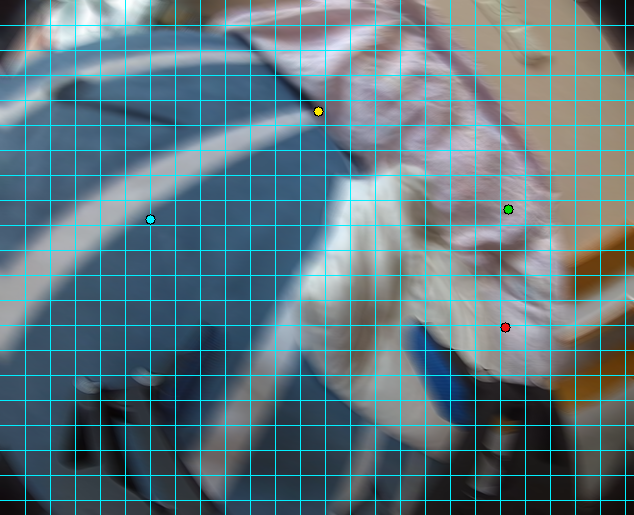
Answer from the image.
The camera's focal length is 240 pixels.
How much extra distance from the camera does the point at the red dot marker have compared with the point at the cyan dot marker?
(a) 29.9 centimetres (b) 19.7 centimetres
(a)
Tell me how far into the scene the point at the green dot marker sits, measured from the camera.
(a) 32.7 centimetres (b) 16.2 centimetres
(a)
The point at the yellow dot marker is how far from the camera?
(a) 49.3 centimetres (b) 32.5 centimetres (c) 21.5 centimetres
(b)
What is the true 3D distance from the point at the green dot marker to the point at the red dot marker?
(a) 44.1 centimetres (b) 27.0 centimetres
(b)
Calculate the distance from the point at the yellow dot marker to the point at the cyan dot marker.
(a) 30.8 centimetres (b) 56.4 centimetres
(a)
